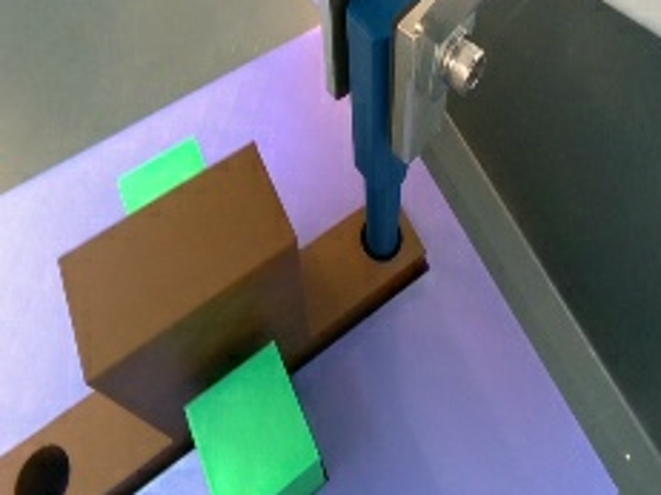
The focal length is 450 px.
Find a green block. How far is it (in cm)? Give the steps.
Position in the image: (261, 459)
Edges: (203, 466), (304, 426)
Size in the image = √((304 − 203)² + (466 − 426)²) = 109 px
Actual size ≈ 3.0 cm
Distance from the camera = focal length × actual size ÷ size in the image = 450 × 3.0 ÷ 109 = 12.4 cm
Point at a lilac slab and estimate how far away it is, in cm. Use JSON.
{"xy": [442, 433], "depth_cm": 18.3}
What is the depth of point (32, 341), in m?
0.191
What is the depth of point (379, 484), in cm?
17.5
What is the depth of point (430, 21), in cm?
11.1
